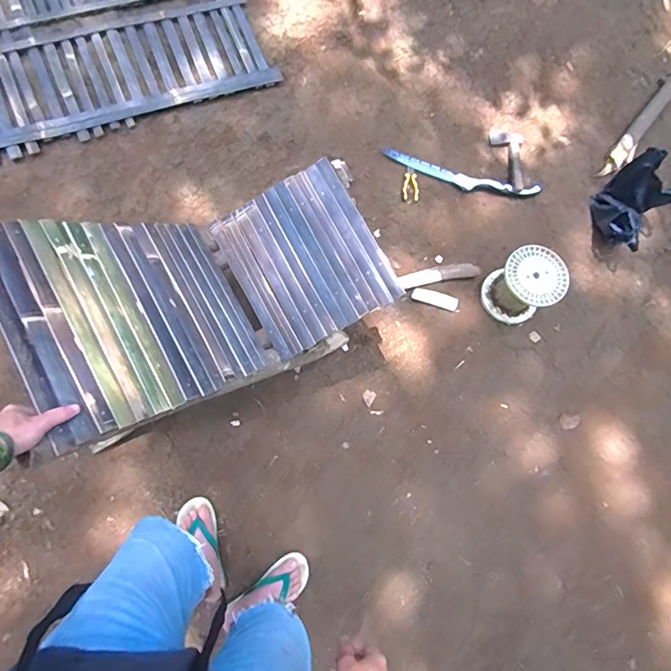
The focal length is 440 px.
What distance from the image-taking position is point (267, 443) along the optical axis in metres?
1.344

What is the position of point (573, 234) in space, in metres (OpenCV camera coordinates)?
(0.865, -0.368, 1.607)

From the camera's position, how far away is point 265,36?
1.575 metres

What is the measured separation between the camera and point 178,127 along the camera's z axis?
1.487 meters

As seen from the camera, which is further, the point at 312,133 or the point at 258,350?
the point at 312,133

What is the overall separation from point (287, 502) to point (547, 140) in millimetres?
1594

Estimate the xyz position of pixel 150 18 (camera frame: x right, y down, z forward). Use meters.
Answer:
(-0.640, -1.094, 1.531)

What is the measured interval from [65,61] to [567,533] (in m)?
2.214

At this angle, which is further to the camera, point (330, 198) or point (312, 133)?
point (312, 133)

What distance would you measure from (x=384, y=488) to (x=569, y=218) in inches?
46.07

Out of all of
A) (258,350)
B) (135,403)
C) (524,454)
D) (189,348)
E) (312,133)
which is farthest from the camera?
(312,133)

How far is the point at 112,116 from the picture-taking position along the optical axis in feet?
4.696

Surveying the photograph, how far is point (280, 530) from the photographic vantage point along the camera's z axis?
4.203 ft

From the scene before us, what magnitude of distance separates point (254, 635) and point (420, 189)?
1.374m

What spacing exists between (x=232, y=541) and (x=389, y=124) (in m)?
1.465

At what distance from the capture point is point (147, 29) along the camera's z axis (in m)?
1.530

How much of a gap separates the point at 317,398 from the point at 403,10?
4.915ft

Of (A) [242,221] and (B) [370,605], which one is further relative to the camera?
(B) [370,605]

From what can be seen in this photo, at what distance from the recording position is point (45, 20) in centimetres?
147.7

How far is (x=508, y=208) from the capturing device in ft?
5.262

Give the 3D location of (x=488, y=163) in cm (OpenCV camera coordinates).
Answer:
(55.1, -61.8, 159.3)

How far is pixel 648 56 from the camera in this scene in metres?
1.828

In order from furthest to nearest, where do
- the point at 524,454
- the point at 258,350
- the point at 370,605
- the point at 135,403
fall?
1. the point at 524,454
2. the point at 370,605
3. the point at 258,350
4. the point at 135,403
